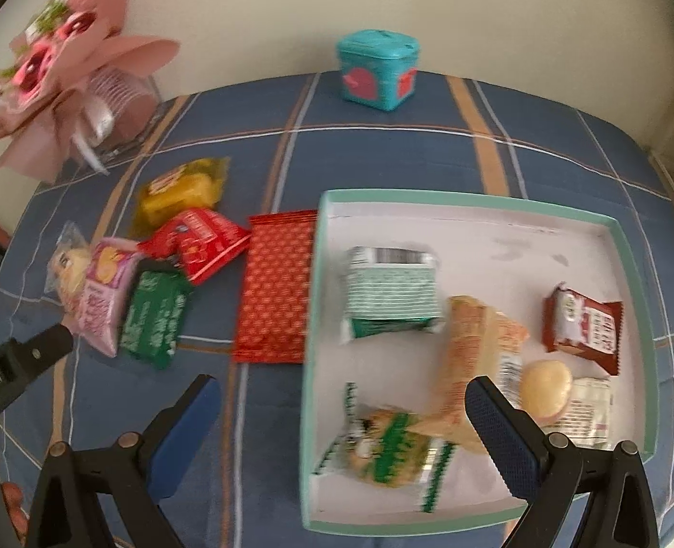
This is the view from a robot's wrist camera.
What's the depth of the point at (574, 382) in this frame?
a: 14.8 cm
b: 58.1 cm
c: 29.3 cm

a

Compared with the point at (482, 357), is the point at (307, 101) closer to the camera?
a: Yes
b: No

b

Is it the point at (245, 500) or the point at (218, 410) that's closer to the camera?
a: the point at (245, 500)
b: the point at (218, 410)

b

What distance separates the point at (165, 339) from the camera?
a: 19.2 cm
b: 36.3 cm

a

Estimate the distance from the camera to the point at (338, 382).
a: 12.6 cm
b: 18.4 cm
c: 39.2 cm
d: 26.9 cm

b

